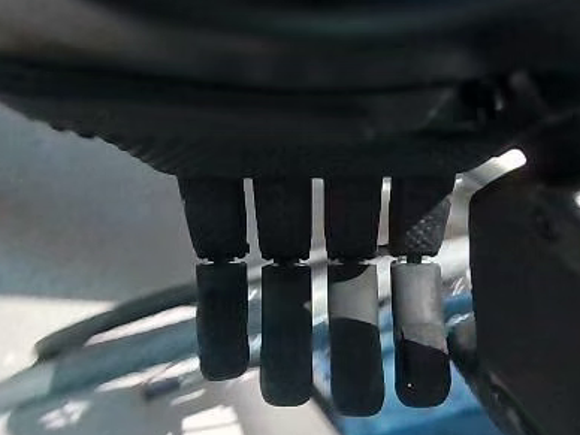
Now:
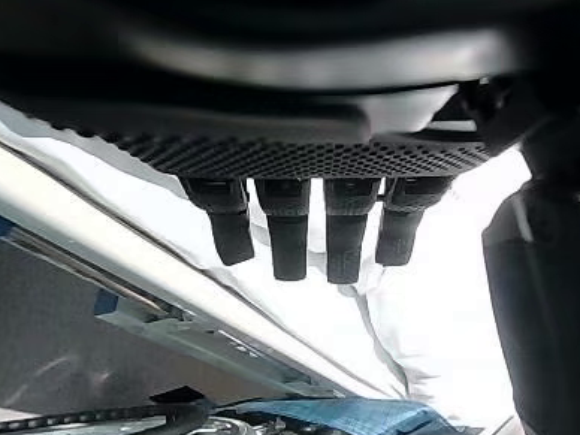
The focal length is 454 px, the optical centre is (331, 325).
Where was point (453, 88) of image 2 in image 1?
on the gripper
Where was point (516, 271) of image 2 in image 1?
on the gripper
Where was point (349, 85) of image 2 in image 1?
on the gripper
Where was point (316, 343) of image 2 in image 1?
hidden
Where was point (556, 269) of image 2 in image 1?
on the gripper
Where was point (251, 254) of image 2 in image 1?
moved
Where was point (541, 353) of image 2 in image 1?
on the gripper
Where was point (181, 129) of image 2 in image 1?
on the gripper
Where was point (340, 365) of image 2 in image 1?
hidden
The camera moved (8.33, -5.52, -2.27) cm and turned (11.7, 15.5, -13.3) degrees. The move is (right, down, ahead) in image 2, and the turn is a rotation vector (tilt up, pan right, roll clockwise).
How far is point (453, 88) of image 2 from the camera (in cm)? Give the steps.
In image 1: it moves with the camera, so can't triangulate
Depth by eye ≈ 5.8 cm
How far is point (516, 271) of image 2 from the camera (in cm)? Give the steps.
In image 1: it moves with the camera, so can't triangulate
Depth by eye ≈ 6.9 cm
